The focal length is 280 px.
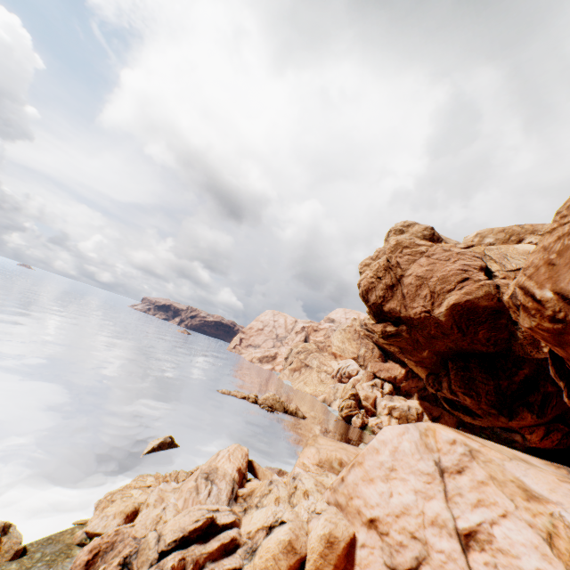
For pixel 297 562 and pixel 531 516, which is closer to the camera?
pixel 531 516

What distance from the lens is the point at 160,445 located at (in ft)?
81.5

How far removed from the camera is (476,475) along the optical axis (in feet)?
30.8

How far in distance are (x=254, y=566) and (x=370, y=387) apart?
222 ft

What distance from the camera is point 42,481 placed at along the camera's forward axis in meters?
16.8

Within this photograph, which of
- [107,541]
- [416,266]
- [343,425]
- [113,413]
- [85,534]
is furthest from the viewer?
[343,425]

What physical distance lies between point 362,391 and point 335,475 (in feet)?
204

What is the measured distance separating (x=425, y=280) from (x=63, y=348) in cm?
5562

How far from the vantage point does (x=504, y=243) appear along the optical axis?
42719 millimetres

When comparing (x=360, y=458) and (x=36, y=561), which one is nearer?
(x=360, y=458)

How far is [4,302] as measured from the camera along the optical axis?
2670 inches

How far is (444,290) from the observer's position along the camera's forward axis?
3478cm

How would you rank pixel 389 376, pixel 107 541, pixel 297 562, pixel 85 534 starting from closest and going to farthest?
pixel 297 562, pixel 107 541, pixel 85 534, pixel 389 376

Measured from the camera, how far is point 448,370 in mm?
41219

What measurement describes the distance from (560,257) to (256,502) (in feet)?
49.3

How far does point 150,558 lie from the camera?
9773 millimetres

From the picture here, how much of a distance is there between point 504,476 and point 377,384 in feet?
224

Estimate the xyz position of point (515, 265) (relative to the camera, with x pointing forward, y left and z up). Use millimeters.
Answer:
(35500, -28677, 2385)

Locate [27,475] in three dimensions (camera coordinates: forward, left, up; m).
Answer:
(16.86, 15.25, -11.25)

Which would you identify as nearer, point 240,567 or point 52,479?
point 240,567

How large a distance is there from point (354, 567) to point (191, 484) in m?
7.62

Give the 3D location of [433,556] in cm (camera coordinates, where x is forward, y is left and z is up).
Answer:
(873, -454, -831)

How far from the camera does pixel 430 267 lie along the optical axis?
123 ft
